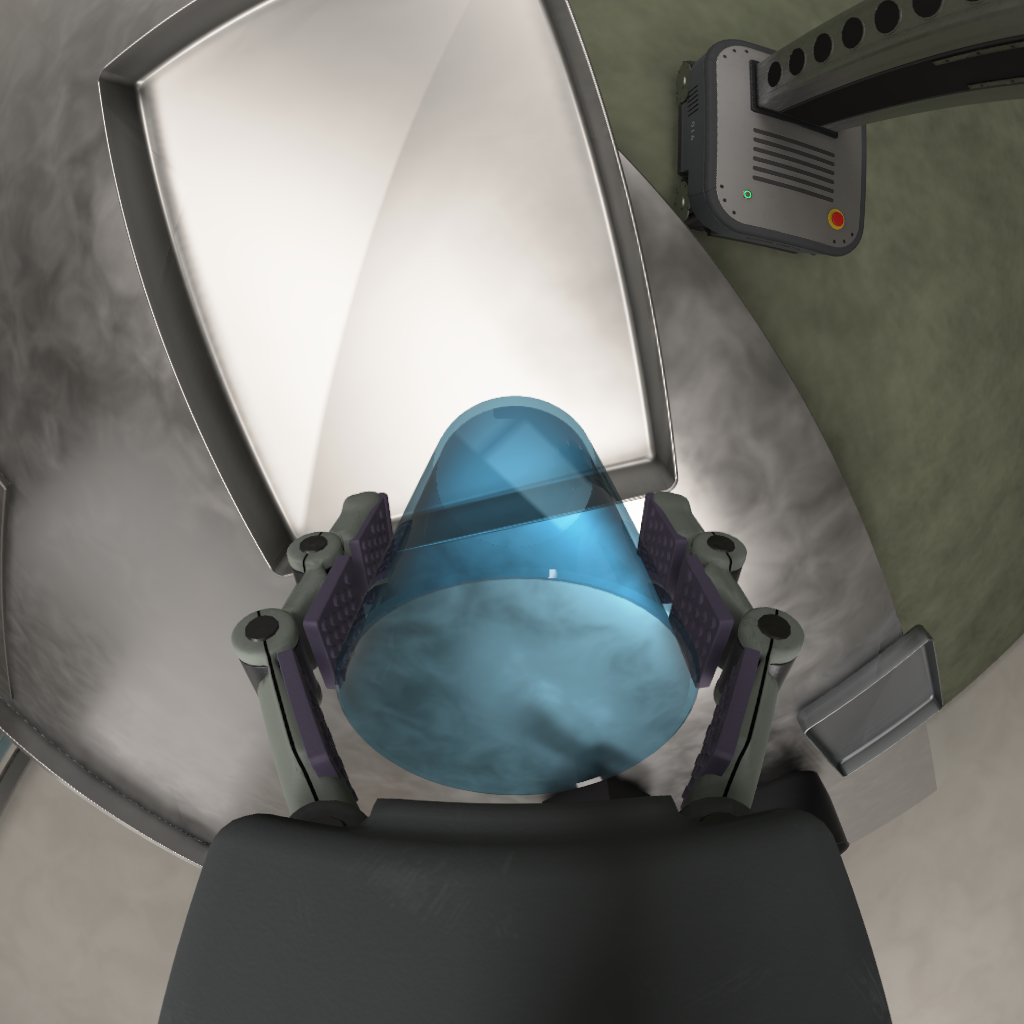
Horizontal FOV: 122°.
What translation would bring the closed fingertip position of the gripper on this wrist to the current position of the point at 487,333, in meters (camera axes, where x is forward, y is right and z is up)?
(0.172, -0.018, 0.130)

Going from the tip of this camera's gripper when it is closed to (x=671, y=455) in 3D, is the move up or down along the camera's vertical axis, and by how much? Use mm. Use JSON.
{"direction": "up", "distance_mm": 46}

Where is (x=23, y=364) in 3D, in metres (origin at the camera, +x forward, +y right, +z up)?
(0.296, -0.509, 0.154)

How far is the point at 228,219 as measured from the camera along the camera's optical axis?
26.0cm

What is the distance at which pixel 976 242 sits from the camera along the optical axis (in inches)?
34.44

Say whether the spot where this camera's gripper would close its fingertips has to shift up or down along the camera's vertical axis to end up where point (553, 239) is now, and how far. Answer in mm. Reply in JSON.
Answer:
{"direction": "up", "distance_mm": 187}

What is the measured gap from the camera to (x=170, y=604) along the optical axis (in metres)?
0.442

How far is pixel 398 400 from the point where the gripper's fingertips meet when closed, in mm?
230

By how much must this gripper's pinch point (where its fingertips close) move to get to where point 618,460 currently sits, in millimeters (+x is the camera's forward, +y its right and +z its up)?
(218, 80, 48)

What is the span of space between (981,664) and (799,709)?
10.293 ft

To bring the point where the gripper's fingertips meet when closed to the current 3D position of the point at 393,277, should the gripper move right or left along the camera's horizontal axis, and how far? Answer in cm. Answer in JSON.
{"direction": "left", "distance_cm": 8.1}

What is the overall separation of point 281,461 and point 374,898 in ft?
1.225

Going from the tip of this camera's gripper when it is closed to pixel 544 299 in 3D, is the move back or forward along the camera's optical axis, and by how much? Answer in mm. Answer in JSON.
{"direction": "forward", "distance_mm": 160}

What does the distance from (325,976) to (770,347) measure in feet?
1.295

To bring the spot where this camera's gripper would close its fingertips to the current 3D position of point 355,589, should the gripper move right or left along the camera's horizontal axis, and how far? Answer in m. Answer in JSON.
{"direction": "left", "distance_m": 0.041}

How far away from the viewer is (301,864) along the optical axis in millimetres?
37

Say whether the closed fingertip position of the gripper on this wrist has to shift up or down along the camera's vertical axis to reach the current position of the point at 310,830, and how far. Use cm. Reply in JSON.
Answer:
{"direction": "down", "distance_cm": 2.7}

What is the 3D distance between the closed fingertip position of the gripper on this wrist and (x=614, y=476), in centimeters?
22.9

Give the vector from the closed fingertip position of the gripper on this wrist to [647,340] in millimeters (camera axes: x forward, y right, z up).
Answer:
(148, 86, 119)

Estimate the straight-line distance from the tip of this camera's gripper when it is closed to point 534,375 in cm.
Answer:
21.4
